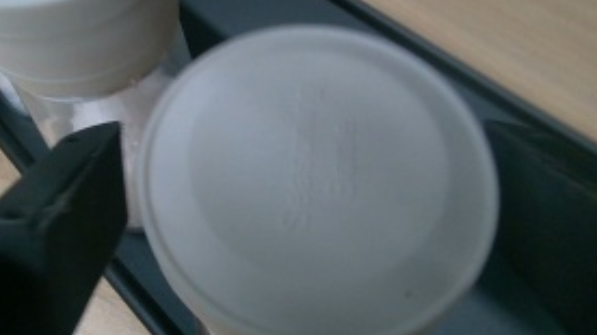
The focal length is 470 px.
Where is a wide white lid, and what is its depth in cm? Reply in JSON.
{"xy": [316, 180], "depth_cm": 7.4}
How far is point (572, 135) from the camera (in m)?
0.231
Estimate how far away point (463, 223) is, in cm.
7.0
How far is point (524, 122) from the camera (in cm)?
24.0
